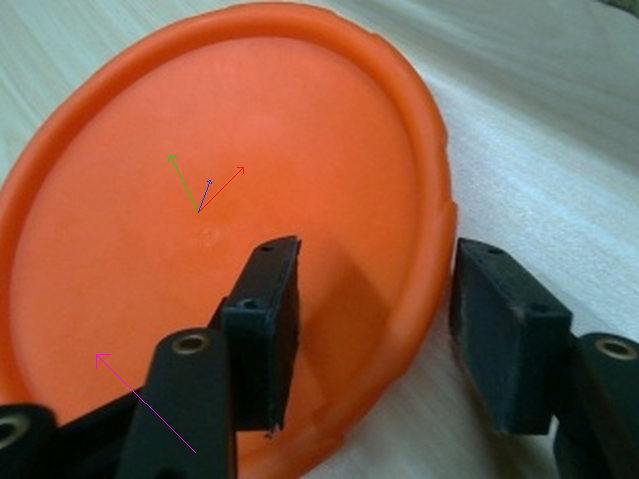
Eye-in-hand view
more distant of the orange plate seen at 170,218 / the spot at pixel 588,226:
The orange plate seen at 170,218
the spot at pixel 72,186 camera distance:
154 mm
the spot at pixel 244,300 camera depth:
71 mm
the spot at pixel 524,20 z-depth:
135 mm
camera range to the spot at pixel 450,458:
99 mm
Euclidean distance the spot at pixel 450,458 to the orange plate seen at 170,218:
107 mm
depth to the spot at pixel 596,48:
124 mm
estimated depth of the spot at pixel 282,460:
92 mm
